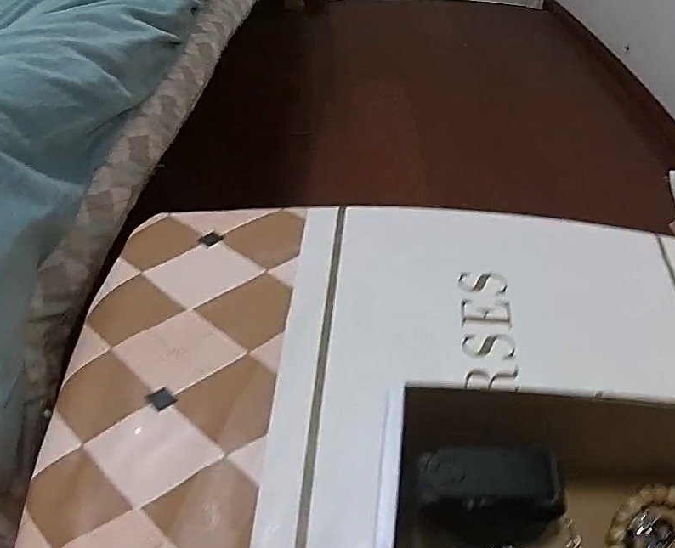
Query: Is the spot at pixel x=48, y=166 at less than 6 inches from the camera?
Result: No.
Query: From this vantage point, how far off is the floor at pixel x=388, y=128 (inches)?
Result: 50.4 inches.
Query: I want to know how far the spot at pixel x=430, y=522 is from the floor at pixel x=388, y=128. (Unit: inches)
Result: 46.5 inches.
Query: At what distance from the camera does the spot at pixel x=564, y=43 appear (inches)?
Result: 69.5 inches.
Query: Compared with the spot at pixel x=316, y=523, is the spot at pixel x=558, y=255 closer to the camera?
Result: No.
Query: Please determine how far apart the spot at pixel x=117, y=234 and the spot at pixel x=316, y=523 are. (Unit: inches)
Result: 13.4 inches.
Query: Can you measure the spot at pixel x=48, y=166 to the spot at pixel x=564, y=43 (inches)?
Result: 77.8 inches.
